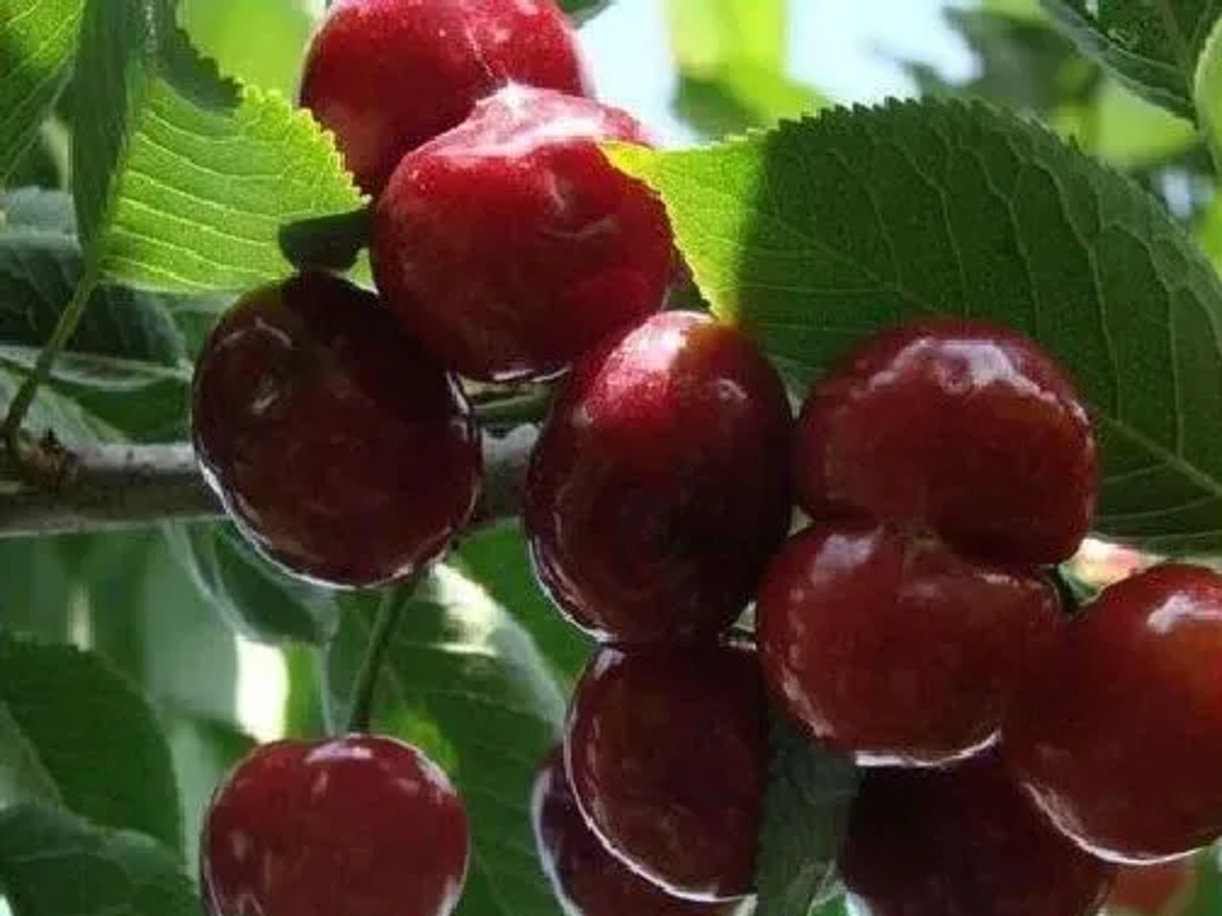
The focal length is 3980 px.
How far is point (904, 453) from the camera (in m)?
0.285
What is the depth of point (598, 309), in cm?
30.5
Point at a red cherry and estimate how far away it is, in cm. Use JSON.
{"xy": [662, 482], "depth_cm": 29.5}
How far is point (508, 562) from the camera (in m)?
0.421
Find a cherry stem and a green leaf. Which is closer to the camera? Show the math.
Cherry stem: pixel (380, 649), depth ≈ 35.4 cm
Green leaf: pixel (1006, 263), depth ≈ 29.6 cm
Depths: 29.6 < 35.4
Closer to the camera: green leaf
